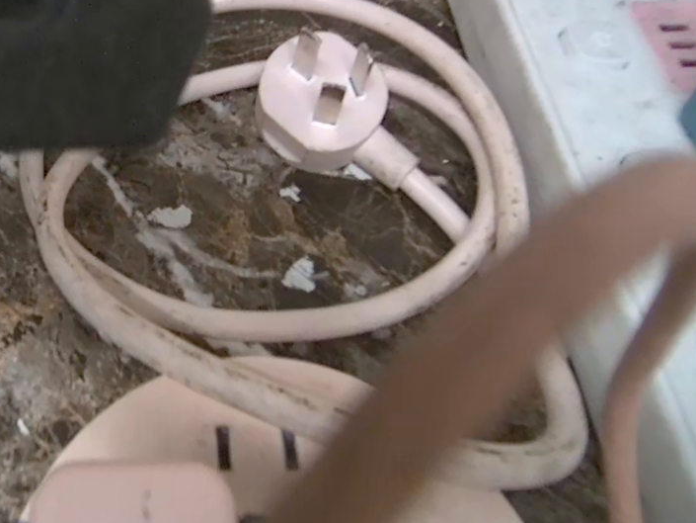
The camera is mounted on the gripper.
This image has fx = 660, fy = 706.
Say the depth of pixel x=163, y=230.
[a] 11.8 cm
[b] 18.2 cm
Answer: [b]
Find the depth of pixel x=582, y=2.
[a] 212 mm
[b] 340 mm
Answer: [a]
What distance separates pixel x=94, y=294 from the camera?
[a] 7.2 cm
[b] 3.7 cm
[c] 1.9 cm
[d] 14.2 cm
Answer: [d]
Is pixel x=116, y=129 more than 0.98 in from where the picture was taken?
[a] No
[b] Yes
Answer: [b]
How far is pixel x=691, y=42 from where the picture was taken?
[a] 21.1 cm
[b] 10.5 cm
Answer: [a]
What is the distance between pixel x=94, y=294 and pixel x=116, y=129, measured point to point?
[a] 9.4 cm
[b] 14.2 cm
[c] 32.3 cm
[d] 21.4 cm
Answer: [a]
